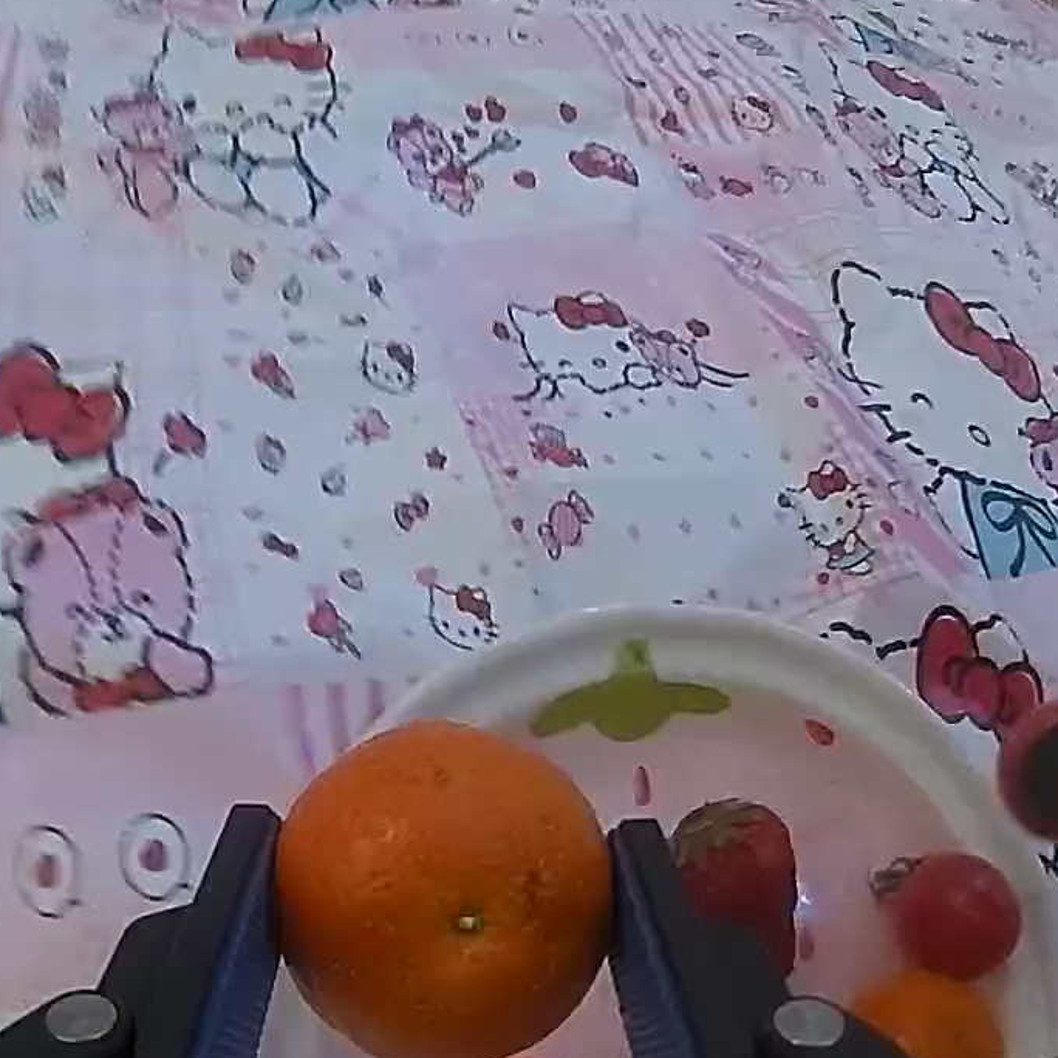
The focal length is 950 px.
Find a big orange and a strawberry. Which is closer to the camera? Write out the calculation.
Big orange: pixel (438, 859), depth: about 10.0 cm
Strawberry: pixel (730, 845), depth: about 19.3 cm
Depths: 10.0 < 19.3
Closer: big orange
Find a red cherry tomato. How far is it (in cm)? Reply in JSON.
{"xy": [955, 907], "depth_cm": 19.1}
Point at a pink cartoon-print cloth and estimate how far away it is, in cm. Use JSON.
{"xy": [78, 328], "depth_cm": 25.2}
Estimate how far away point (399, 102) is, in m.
0.34
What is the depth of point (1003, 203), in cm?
37.9
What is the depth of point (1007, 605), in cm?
25.2
